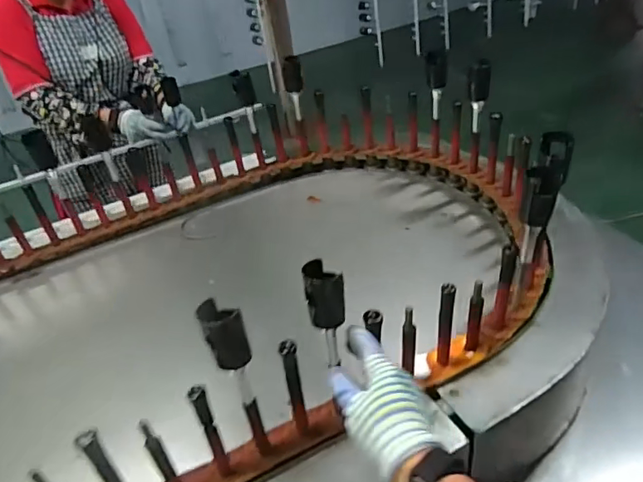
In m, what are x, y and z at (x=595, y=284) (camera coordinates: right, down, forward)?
(0.416, 0.066, 0.787)

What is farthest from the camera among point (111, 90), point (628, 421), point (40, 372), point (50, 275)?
point (111, 90)

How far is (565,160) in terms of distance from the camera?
68.4cm

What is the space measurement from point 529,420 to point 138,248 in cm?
81.8

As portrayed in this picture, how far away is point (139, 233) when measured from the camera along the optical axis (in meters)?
1.11

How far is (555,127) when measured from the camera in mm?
2244

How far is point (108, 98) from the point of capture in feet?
5.02

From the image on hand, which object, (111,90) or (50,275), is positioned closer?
(50,275)

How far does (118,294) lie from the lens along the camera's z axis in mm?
1112

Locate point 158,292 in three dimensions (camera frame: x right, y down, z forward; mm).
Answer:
(-348, 111, 1105)

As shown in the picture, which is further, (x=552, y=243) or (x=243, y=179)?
(x=243, y=179)

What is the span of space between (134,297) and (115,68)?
2.638ft

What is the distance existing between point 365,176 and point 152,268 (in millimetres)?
524

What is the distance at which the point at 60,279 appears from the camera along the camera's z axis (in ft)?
3.63

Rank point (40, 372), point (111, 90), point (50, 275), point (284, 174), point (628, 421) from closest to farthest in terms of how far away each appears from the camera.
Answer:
point (628, 421) < point (40, 372) < point (50, 275) < point (284, 174) < point (111, 90)

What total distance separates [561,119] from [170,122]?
1.78m

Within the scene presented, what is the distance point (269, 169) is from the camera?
120.9cm

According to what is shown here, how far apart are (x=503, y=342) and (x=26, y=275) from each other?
0.91m

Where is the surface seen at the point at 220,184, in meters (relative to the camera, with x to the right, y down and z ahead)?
(-0.226, -0.127, 1.159)

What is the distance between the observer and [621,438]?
2.861 ft

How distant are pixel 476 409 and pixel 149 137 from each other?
1.09 meters

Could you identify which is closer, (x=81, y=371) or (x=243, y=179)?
(x=81, y=371)

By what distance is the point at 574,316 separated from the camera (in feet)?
2.45
